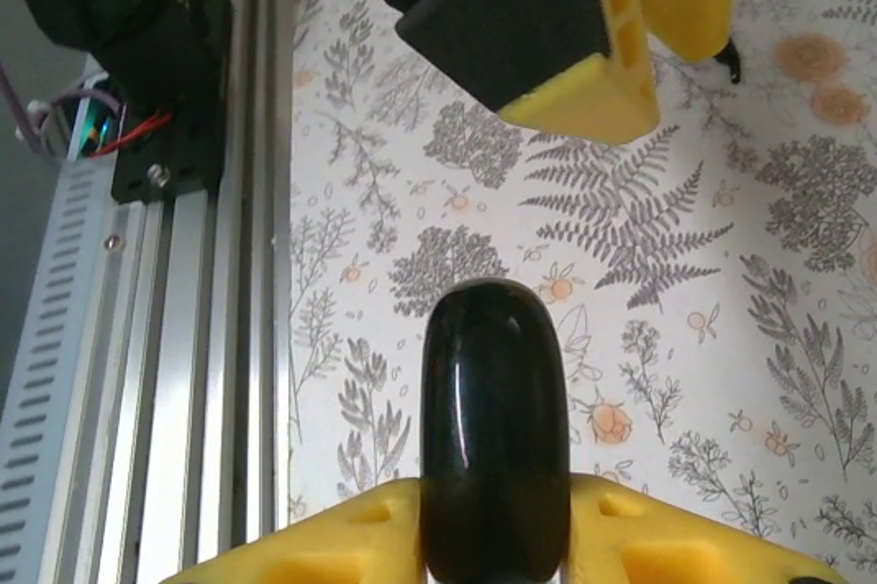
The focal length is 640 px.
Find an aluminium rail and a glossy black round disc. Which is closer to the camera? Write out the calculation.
Aluminium rail: pixel (243, 202), depth ≈ 40.4 cm
Glossy black round disc: pixel (497, 433), depth ≈ 8.2 cm
Compare the depths: 8.2 < 40.4
Closer to the camera: glossy black round disc
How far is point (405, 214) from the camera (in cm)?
36.8
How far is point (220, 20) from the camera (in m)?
0.476
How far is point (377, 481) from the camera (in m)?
0.291
